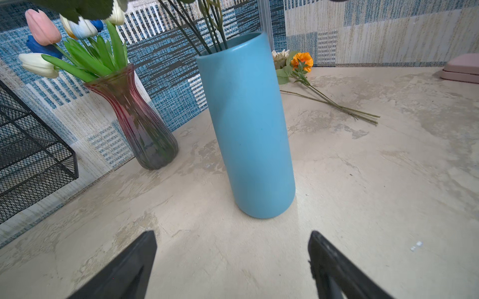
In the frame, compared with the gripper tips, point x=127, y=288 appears lower.
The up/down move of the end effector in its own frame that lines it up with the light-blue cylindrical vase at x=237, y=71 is 7.6cm up.
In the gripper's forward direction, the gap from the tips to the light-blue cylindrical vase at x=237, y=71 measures 9.2cm.
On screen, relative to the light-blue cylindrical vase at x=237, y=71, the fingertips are lower.
